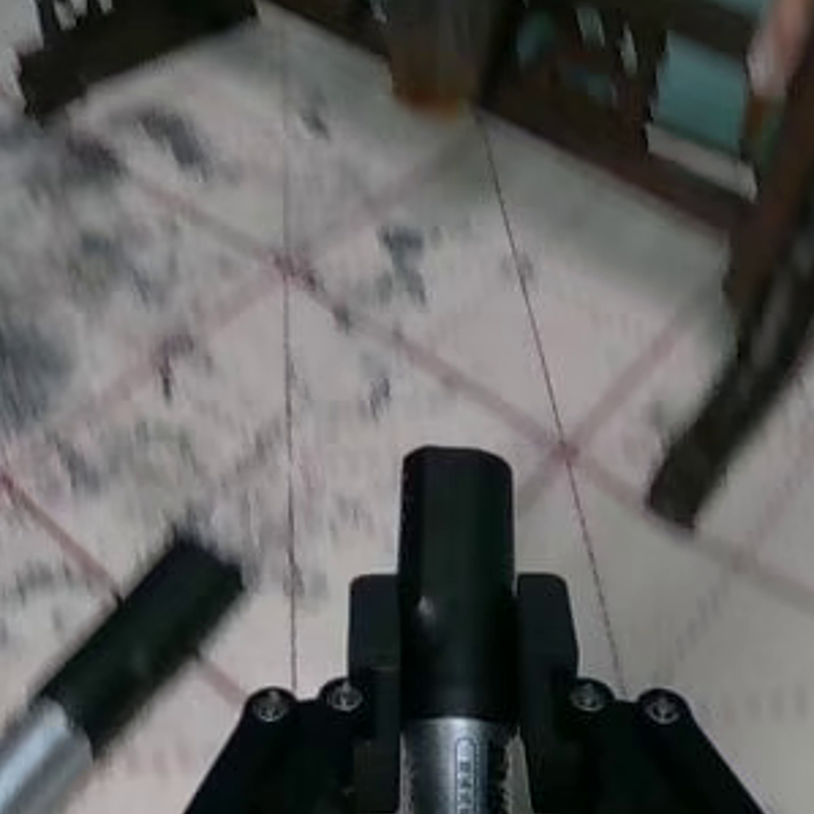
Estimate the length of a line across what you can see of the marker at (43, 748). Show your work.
Actual size ~ 1.8 cm
Edge pixels: (11, 719), (82, 782)
Size in the image = sqrt((82 - 11)**2 + (782 - 719)**2) = 95 px
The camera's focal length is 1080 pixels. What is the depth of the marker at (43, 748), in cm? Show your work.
Distance from the camera = focal length * actual size / size in the image = 1080 * 1.8 / 95 = 20.5 cm
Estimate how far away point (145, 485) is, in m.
0.261
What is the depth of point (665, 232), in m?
0.338
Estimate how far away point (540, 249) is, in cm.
33.0
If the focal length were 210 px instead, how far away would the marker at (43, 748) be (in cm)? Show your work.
Distance from the camera = focal length * actual size / size in the image = 210 * 1.8 / 95 = 4.0 cm
